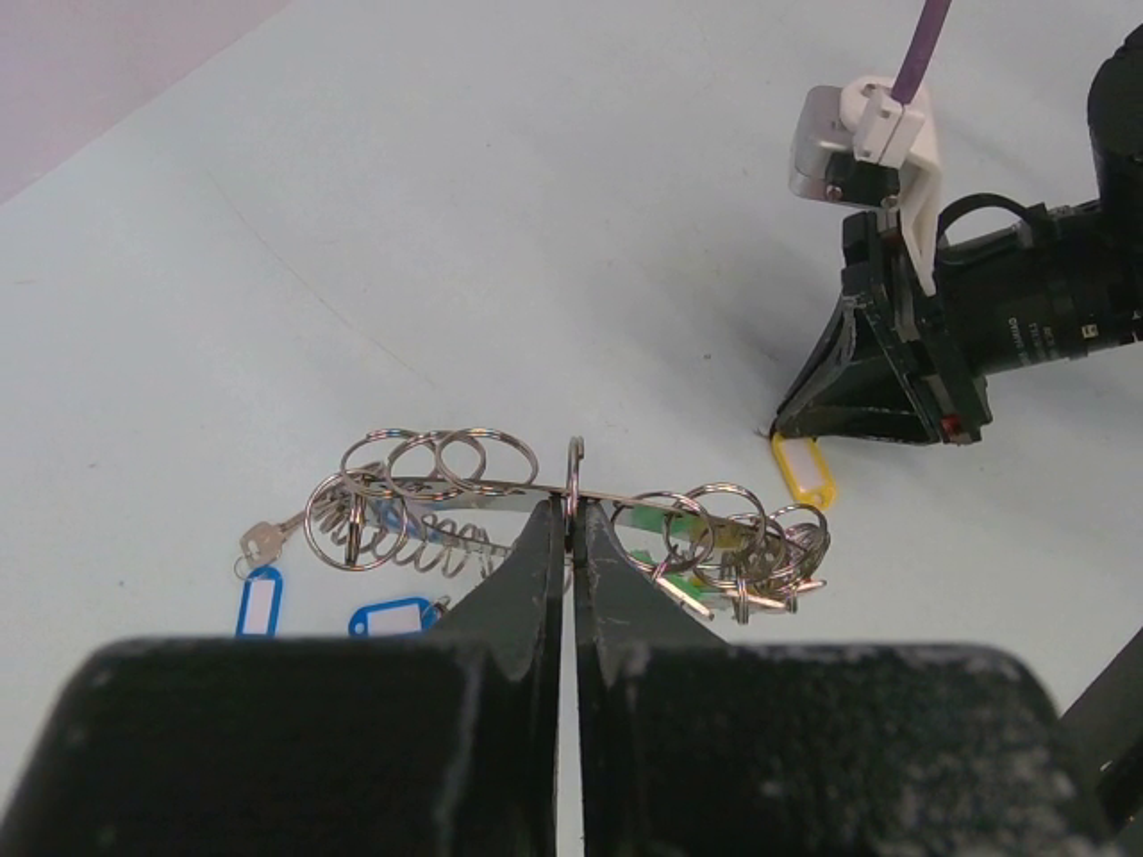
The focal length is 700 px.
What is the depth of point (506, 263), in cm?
44.6
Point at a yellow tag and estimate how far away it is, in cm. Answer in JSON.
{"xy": [799, 459], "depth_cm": 38.1}
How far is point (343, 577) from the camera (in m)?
0.388
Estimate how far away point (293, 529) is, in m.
0.401
